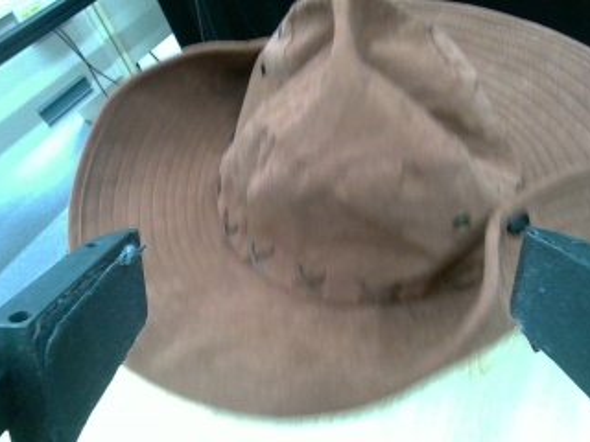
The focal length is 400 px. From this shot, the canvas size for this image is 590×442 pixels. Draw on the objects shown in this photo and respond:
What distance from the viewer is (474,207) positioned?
0.20 m

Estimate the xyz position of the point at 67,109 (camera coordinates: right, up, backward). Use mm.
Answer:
(-784, 385, -1351)

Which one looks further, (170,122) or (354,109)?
(170,122)

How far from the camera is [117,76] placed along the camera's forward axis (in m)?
1.46

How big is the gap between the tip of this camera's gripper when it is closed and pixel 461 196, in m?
0.12

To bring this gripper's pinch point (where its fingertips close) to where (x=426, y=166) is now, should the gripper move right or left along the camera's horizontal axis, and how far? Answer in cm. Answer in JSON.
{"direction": "right", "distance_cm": 5.8}

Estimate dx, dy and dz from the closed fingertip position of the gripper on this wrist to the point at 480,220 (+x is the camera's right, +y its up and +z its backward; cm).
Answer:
(8.7, 0.8, -9.1)

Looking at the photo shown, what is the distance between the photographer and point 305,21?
237 mm

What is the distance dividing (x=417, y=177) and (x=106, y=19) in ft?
4.93

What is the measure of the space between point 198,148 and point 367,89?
0.14m

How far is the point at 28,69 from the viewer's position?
1.21 metres

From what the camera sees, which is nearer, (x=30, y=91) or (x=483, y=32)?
(x=483, y=32)

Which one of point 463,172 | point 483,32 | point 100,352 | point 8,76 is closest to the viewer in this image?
point 100,352

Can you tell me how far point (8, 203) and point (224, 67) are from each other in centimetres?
180.2

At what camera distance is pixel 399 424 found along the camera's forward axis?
1.181 ft

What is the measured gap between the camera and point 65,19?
3.216 ft

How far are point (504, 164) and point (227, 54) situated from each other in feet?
0.62

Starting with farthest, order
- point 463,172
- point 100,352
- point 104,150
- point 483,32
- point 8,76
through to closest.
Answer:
point 8,76 > point 483,32 > point 104,150 > point 463,172 > point 100,352

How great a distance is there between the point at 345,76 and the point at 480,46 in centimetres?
17.2

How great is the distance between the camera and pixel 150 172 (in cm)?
26.9

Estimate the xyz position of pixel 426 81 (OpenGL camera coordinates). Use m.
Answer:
(0.070, 0.074, -0.214)

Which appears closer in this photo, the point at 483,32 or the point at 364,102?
the point at 364,102

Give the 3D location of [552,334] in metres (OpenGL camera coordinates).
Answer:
(0.054, -0.024, -0.085)

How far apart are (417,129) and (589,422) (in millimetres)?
308

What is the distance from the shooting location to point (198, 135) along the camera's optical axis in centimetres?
28.9

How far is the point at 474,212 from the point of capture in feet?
0.67

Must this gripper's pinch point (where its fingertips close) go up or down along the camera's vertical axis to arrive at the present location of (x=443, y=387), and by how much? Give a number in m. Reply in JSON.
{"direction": "down", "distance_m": 0.146}
